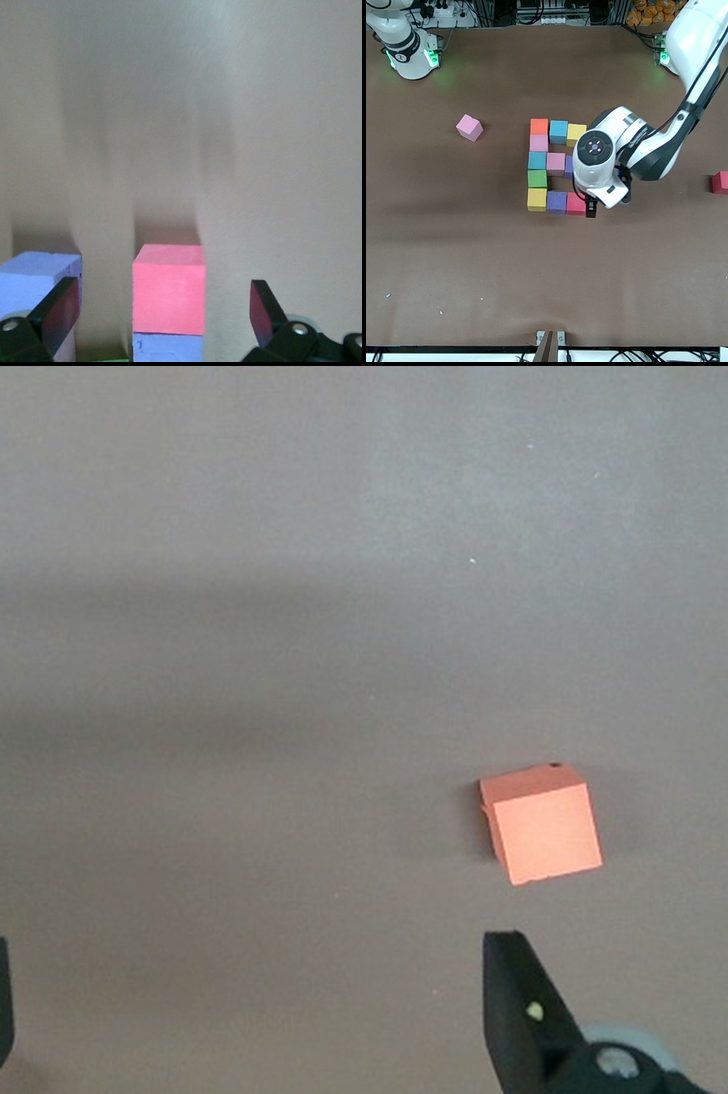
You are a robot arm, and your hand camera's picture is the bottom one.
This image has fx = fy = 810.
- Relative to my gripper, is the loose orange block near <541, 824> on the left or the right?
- right
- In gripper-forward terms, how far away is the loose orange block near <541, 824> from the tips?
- 355 millimeters
